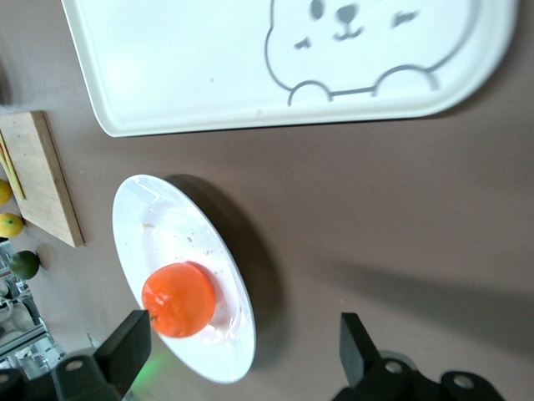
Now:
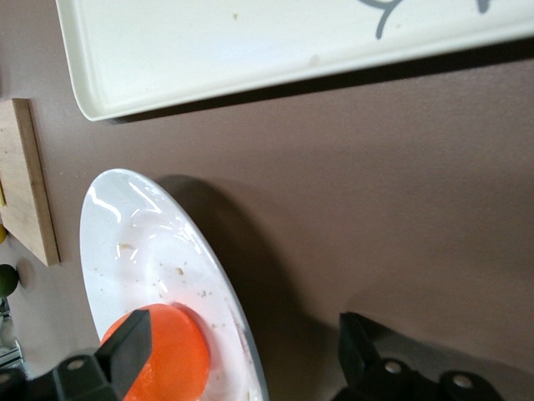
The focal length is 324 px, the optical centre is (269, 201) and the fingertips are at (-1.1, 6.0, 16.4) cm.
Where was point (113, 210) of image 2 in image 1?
[137, 201]
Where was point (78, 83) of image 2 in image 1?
[97, 106]
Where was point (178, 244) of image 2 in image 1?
[187, 221]
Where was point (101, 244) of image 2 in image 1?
[129, 225]
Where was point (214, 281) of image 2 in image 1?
[215, 243]
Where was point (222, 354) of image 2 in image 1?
[223, 291]
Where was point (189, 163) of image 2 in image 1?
[189, 166]
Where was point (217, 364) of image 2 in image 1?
[220, 298]
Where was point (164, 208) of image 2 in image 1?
[176, 198]
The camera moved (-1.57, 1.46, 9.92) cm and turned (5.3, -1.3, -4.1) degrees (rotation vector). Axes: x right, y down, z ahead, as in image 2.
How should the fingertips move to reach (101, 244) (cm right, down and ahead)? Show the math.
Match in image 1: (129, 225)
Lens distortion: small
Corrected for the turn = (129, 225) rotated by (-5.3, 1.3, 4.1) degrees = (134, 245)
Parallax in x = 134 - 101 = 33 px
Pixels from centre = 134 - 269 = -135 px
Depth = (focal length * move right - pixels from centre * move ahead) / parallax = (324 * (-1.57) - (-135) * 9.92) / 33 = (-508.68 - (-1339.2)) / 33 = 830.52 / 33 = 25.2 cm
Right of the camera = (x - centre x) * depth / focal length = (101 - 269) * 25.2 / 324 = -13.1 cm
Down from the camera = (y - centre y) * depth / focal length = (244 - 201) * 25.2 / 324 = 3.3 cm
Offset = (right, down, depth) - fingertips = (-13.1, 3.3, 25.2) - (-1.1, 6.0, 16.4) = (-12.0, -2.7, 8.8) cm
Between the fingers? no
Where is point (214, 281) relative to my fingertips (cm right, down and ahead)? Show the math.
Match in image 1: (215, 243)
Lens distortion: small
Corrected for the turn = (215, 243) rotated by (-5.3, 1.3, 4.1) degrees = (218, 270)
Parallax in y = 270 - 281 = -11 px
Pixels from centre = 270 - 201 = 69 px
Depth = (focal length * move down - pixels from centre * move ahead) / parallax = (324 * 1.46 - 69 * 9.92) / (-11) = (473.04 - 684.48) / (-11) = -211.44 / (-11) = 19.2 cm
Right of the camera = (x - centre x) * depth / focal length = (214 - 269) * 19.2 / 324 = -3.3 cm
Down from the camera = (y - centre y) * depth / focal length = (281 - 201) * 19.2 / 324 = 4.7 cm
Offset = (right, down, depth) - fingertips = (-3.3, 4.7, 19.2) - (-1.1, 6.0, 16.4) = (-2.2, -1.3, 2.8) cm
Between the fingers? no
